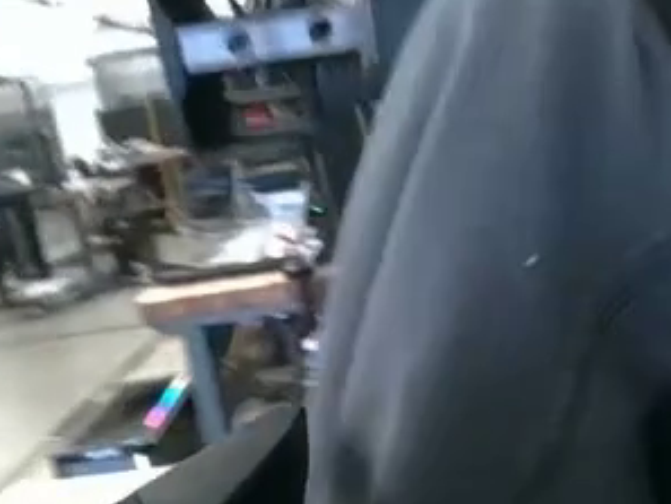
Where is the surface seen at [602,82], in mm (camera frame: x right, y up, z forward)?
(34, 21, 91)

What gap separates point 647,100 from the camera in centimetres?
9.2

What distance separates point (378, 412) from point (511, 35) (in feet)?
0.163

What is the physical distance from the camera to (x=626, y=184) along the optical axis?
0.090m

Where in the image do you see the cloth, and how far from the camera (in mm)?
(520, 353), 86 mm

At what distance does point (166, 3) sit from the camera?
0.171 m

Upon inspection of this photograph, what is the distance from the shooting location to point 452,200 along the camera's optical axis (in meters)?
0.091

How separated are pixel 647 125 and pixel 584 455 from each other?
43 mm

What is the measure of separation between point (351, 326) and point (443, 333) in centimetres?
1.5

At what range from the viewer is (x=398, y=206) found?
0.308 ft

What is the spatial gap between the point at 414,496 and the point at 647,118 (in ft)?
0.184

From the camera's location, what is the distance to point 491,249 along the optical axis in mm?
88

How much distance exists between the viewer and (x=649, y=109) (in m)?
0.092

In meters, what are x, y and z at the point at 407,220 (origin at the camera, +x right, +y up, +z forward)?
(0.009, 0.004, 0.093)

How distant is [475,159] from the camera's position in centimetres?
9.1
